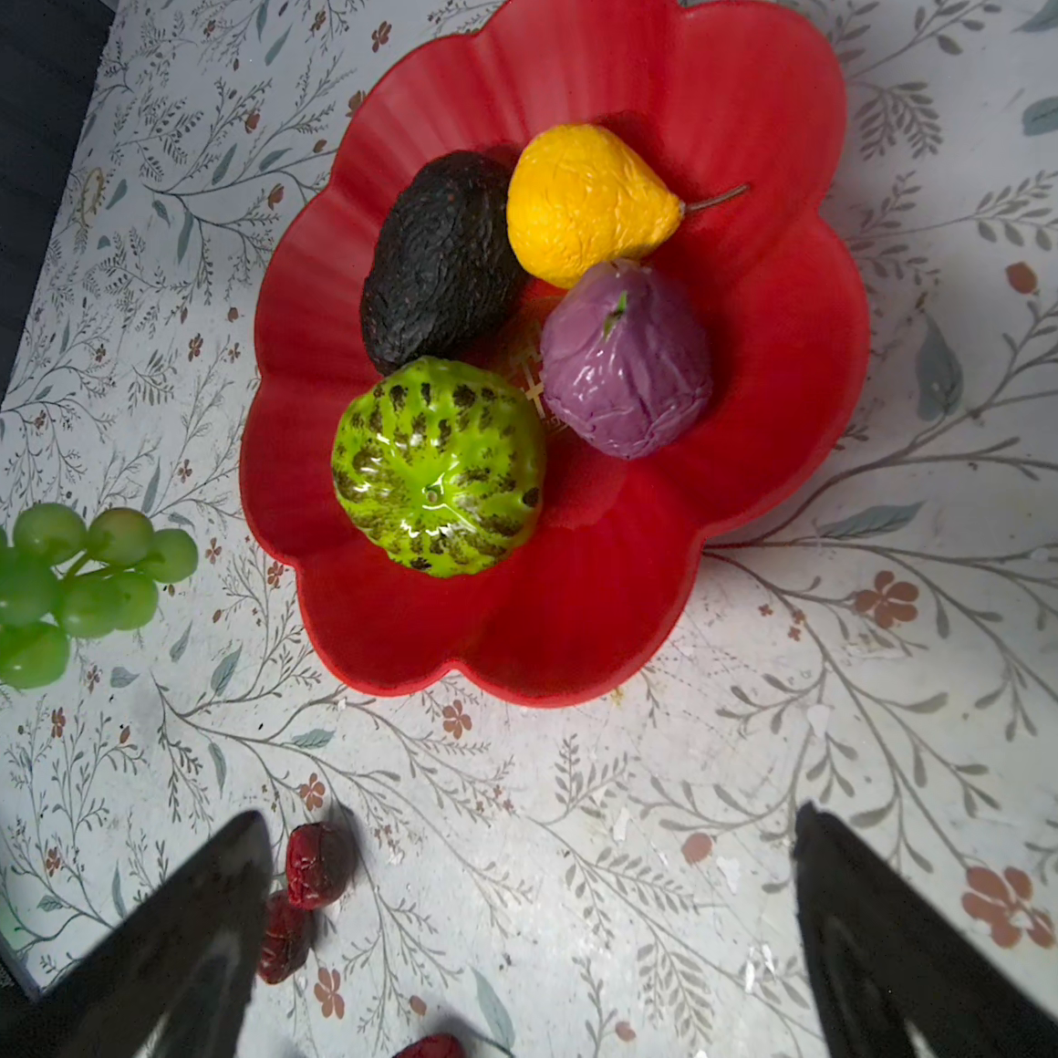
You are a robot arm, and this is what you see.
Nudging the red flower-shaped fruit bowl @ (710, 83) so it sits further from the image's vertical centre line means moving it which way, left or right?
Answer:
Right.
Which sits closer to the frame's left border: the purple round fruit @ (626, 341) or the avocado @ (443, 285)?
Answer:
The avocado.
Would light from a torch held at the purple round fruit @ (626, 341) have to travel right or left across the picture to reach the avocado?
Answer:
Left.
